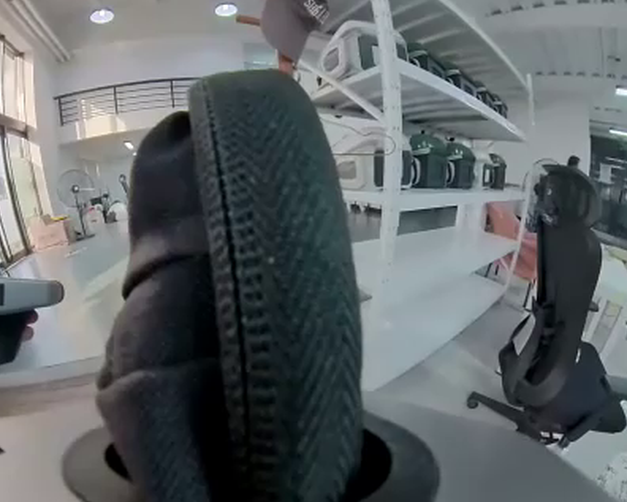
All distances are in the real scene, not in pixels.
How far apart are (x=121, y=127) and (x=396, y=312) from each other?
709.3 cm

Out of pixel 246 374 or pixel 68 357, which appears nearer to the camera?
pixel 246 374

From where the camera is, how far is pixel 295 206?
6.6cm

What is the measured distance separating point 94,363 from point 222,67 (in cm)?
729.1

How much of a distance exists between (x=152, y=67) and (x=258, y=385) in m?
7.558

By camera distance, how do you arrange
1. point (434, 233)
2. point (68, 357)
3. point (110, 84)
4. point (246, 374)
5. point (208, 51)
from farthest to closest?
1. point (208, 51)
2. point (110, 84)
3. point (434, 233)
4. point (68, 357)
5. point (246, 374)

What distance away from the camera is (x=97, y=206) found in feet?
13.899

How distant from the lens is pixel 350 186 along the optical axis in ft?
3.167

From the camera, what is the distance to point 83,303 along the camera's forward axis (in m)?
1.381

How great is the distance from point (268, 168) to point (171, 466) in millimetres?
98

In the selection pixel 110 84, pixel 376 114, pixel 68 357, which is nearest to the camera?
pixel 376 114

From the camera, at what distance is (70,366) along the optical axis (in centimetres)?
79.2

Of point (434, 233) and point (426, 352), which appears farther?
point (434, 233)

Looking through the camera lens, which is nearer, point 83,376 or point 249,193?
point 249,193

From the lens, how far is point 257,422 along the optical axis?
5.6cm

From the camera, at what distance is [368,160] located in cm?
91.1

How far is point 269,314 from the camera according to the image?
61mm

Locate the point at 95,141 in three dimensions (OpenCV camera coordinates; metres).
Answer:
(-5.235, -2.955, 4.150)

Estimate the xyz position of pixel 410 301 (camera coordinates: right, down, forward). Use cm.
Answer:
(44.0, 21.8, 106.2)

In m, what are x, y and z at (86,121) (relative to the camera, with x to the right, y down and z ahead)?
(-5.481, -3.551, 3.937)

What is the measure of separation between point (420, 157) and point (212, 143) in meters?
1.191

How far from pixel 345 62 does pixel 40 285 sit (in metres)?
1.011

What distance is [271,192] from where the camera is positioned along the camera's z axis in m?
0.065
